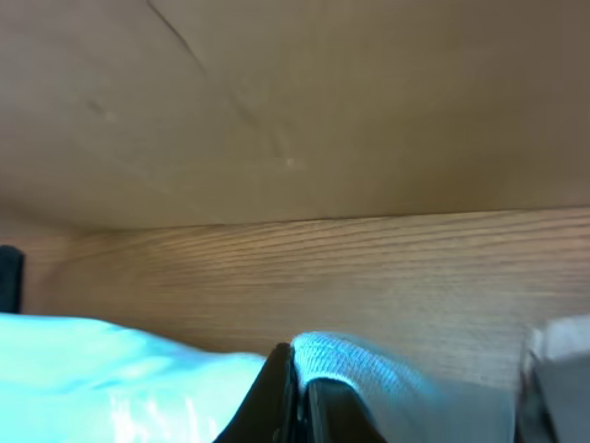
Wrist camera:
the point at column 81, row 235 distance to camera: 61.7 cm.
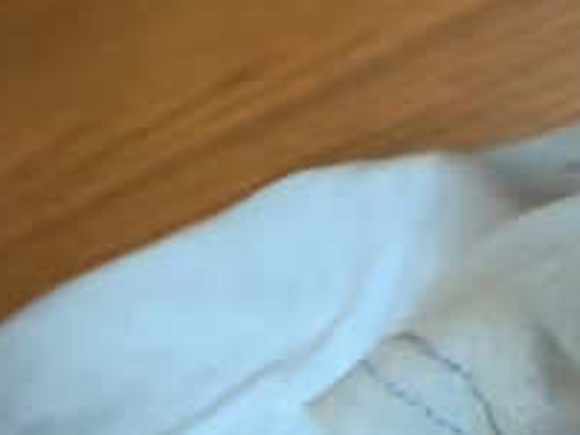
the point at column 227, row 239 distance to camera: 48.3 cm.
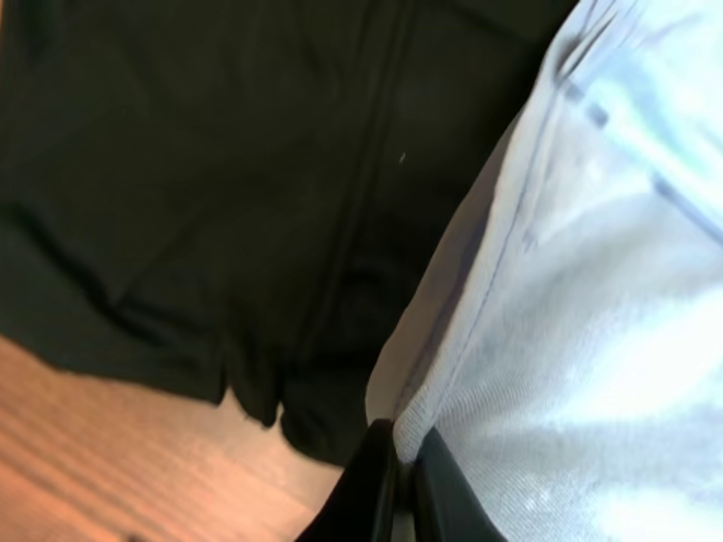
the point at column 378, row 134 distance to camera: 25.0 cm.
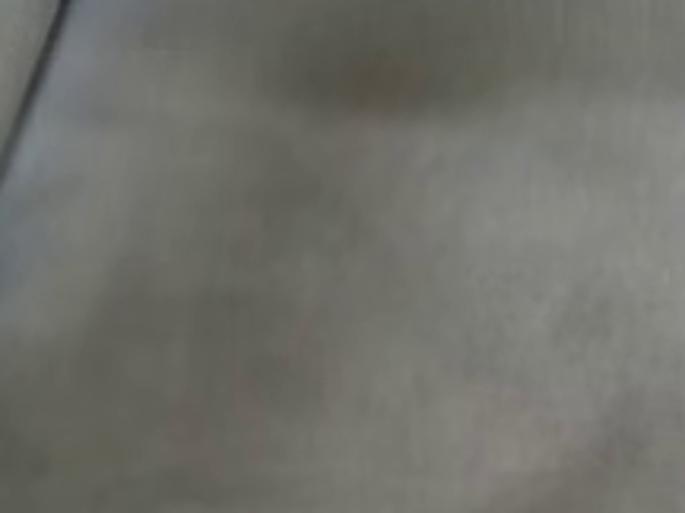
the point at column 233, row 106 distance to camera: 16.1 cm.
